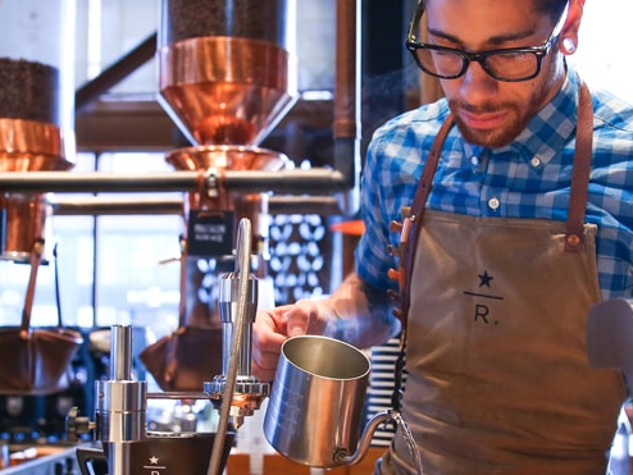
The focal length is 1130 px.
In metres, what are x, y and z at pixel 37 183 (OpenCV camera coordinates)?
(-0.48, -0.09, 1.95)

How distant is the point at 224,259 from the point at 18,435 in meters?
3.00

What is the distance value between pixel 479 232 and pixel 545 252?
0.31ft

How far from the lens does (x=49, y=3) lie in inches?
85.1

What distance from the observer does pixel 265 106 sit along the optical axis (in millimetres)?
1978

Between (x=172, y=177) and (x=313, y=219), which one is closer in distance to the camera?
(x=172, y=177)

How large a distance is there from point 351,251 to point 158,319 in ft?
10.5

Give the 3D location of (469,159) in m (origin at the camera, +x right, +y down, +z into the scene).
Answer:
(0.21, -0.11, 1.55)

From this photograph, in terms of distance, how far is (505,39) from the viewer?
51.3 inches

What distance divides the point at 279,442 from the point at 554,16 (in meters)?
0.61

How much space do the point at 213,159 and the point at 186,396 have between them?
0.97 m

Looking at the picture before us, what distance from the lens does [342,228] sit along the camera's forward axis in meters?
3.67

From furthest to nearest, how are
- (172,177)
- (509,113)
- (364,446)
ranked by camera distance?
1. (172,177)
2. (509,113)
3. (364,446)

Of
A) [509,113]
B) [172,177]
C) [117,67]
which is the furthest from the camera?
[117,67]

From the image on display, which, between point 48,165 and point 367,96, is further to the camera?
point 367,96

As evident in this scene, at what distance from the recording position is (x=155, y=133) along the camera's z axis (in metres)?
7.77

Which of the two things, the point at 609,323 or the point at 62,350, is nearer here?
the point at 609,323

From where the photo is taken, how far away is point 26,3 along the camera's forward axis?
7.06 feet

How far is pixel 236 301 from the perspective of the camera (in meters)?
1.00

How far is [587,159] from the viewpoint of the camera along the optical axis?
1432 mm

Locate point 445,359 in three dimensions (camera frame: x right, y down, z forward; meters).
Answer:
(0.17, 0.16, 1.49)

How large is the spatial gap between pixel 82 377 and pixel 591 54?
3.70 metres

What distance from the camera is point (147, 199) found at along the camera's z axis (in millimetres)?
2370
